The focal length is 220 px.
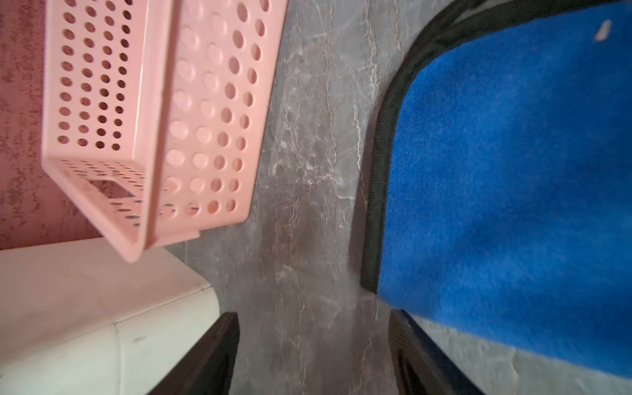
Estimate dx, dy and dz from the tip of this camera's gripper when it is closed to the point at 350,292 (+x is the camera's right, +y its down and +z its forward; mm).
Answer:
(24, 8, 48)

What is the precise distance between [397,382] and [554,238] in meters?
0.09

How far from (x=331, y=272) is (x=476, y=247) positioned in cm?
8.4

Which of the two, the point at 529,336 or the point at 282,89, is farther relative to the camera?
the point at 282,89

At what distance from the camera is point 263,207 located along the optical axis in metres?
0.18

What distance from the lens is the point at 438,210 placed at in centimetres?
11.4

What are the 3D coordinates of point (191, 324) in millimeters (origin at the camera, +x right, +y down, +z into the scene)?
(-106, 104, 191)

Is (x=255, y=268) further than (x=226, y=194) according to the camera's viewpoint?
Yes

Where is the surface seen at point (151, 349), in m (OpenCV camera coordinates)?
(-0.122, 0.108, 0.166)

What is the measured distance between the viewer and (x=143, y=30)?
0.28 m

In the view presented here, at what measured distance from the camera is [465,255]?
0.11 m

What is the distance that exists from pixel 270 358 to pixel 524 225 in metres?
0.19

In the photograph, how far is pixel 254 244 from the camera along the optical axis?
189 mm

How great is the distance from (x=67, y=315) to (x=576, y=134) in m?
0.30

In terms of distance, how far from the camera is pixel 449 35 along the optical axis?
110 millimetres

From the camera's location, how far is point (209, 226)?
0.16 metres

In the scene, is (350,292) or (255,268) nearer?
(350,292)

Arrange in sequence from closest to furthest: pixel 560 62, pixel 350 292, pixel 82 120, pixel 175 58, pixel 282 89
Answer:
pixel 560 62 < pixel 175 58 < pixel 350 292 < pixel 282 89 < pixel 82 120

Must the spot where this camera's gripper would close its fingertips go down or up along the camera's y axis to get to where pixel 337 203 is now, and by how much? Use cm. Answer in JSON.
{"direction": "up", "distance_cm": 4.6}

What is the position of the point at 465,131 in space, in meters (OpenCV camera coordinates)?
(0.074, -0.029, 0.108)

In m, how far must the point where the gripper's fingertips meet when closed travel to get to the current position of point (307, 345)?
0.08

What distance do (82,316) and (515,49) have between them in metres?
0.29

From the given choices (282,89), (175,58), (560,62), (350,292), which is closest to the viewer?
(560,62)

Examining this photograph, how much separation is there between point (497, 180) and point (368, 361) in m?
0.12

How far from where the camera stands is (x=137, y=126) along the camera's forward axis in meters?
0.30

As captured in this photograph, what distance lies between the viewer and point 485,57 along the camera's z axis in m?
0.10

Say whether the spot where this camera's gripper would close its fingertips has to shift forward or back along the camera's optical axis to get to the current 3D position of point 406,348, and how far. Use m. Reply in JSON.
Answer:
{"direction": "back", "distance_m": 0.017}
